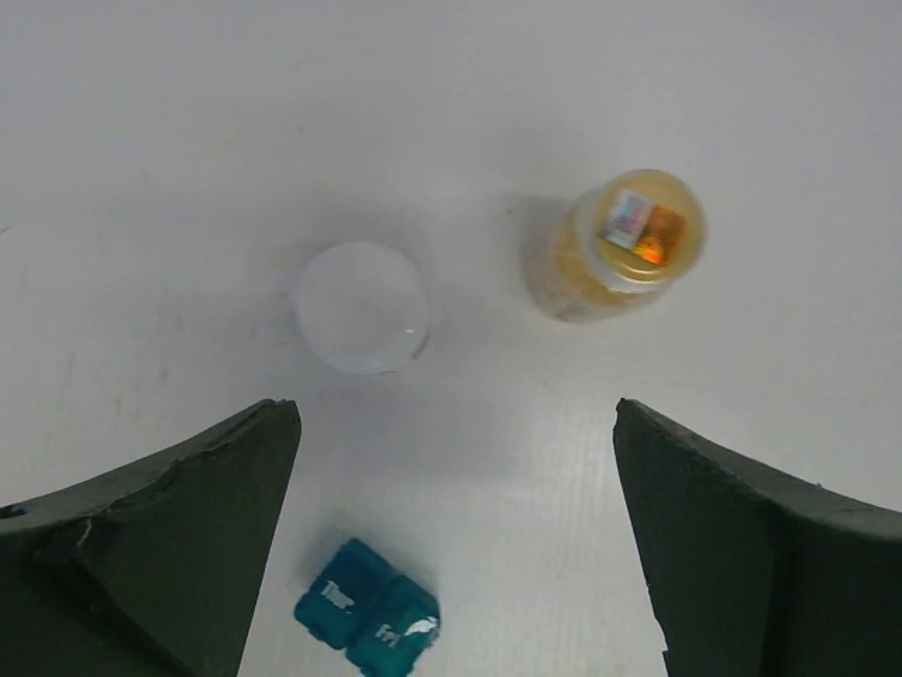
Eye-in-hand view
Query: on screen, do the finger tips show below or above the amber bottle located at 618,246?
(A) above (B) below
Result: B
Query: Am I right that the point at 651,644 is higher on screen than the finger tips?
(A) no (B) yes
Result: A
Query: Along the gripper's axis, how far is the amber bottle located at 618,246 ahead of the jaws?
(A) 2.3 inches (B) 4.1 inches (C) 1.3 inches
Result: A
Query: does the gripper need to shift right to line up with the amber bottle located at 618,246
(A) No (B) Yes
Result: B
